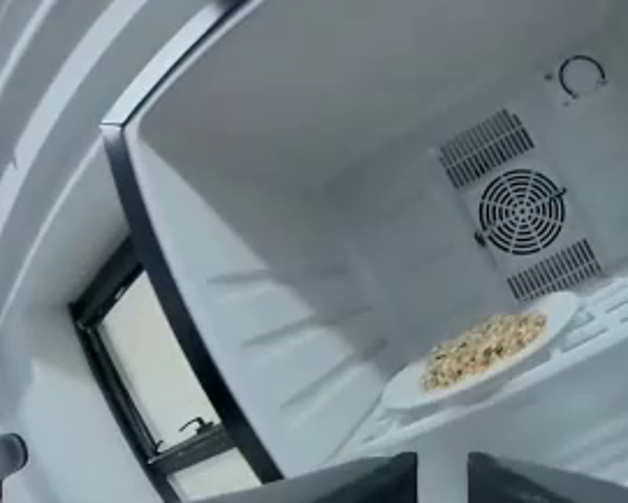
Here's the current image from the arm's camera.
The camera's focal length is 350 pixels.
distance from the surface at 198,35 to the surface at 508,45, in m? -> About 0.25 m
distance from the surface at 478,73 to the surface at 596,411, in m? -> About 0.35 m
distance from the surface at 487,360 to the surface at 434,24, in m? -> About 0.23 m
Check which of the surface at 478,73 and the surface at 198,35 is farther from the camera. -> The surface at 478,73
Report the depth value at the surface at 478,246. (Unit: m) -> About 0.30 m
what depth is the surface at 434,24 at
(Unit: m) -> About 0.21 m
Estimate depth: the surface at 508,45. (Unit: m) -> About 0.26 m
Is the surface at 487,360 more remote from the camera than the surface at 596,411? Answer yes or no. -> No
